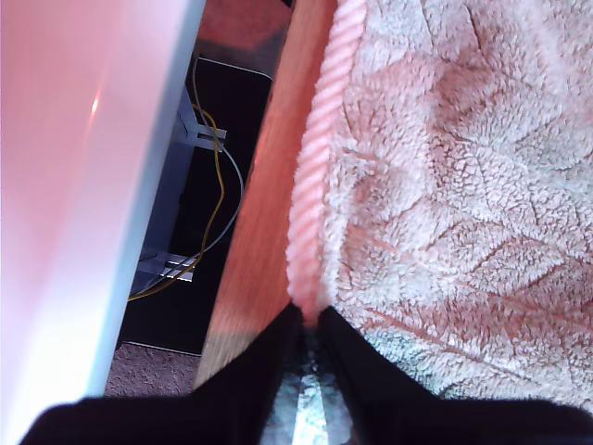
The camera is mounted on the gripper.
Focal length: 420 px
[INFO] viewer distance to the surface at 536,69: 13.6 cm
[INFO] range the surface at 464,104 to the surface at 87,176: 12.0 cm
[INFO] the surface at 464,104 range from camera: 13.4 cm
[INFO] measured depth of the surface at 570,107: 13.6 cm
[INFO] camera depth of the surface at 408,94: 13.4 cm
